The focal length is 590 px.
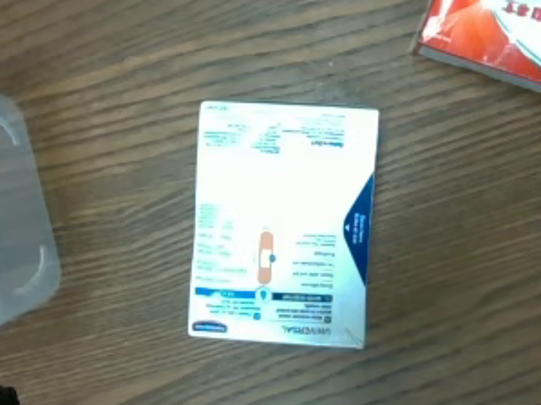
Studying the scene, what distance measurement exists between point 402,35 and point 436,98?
0.036 m

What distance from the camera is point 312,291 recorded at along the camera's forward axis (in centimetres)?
26.5

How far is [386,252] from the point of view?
29.6cm

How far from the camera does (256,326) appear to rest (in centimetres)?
26.8

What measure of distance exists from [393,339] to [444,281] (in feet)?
0.129

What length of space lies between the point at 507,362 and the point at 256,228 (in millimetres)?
146

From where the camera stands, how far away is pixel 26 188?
29.4cm

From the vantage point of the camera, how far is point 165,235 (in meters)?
0.310

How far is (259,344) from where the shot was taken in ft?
1.004

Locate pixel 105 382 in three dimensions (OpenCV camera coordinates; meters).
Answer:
(-0.088, 0.097, 0.317)

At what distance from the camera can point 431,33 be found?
10.23 inches

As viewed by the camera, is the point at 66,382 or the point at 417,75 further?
the point at 66,382

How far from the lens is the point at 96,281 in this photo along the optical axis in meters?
0.315

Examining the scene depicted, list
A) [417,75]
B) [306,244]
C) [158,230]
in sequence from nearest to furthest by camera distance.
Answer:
[306,244] < [417,75] < [158,230]

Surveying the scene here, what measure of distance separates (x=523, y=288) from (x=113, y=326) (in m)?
0.213

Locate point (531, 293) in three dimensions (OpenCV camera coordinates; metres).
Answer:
(0.130, 0.046, 0.288)

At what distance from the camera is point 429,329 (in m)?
0.295

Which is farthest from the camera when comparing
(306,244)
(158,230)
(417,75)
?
(158,230)

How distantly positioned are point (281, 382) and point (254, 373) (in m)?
0.015

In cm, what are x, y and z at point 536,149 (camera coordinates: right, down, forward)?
(13.1, -2.6, 28.4)

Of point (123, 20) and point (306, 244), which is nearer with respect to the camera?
point (306, 244)

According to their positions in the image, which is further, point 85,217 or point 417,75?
point 85,217

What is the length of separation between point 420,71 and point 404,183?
5.6 cm
